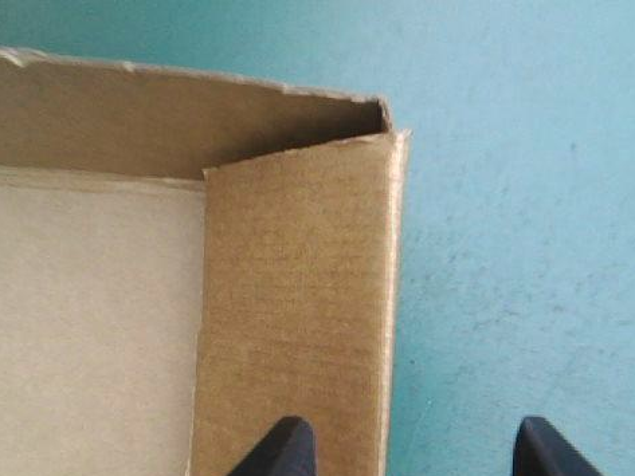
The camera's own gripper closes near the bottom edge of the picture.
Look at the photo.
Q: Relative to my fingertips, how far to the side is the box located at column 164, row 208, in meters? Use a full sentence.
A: Measured left/right from the fingertips, the box located at column 164, row 208 sits 0.102m to the left.
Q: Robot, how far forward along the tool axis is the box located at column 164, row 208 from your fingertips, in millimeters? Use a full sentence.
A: In the pointing direction, the distance still to close between the jaws and the box located at column 164, row 208 is 171mm.
